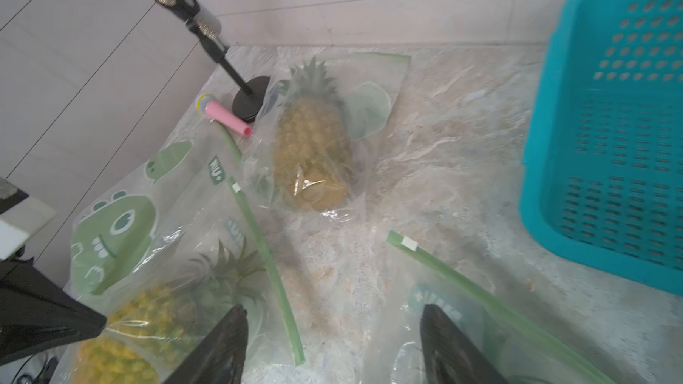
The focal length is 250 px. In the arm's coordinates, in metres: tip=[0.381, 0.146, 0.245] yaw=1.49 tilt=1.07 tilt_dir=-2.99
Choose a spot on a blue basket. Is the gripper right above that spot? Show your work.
Blue basket: pixel (618, 147)
Going straight down, the gripper lands at: (414, 334)
Gap right in the picture ≈ 0.240 m
Gap up in the picture ≈ 0.163 m
Picture right, in the arm's axes = (cos(yaw), sin(yaw)) = (cos(1.49), sin(1.49)) = (0.081, 0.997)
Picture up, in the arm's axes = (-sin(yaw), cos(yaw)) = (-0.997, 0.081)
Move = gap right × picture right + gap up × picture up = 0.240 × (0.081, 0.997) + 0.163 × (-0.997, 0.081) = (-0.143, 0.252) m
Target = tip + move = (0.381, 0.146) + (-0.143, 0.252) = (0.238, 0.398) m
Distance to move = √((-0.143)² + 0.252²) = 0.290 m
Lined up (within 0.02 m)? 0.290 ≥ 0.02, so no
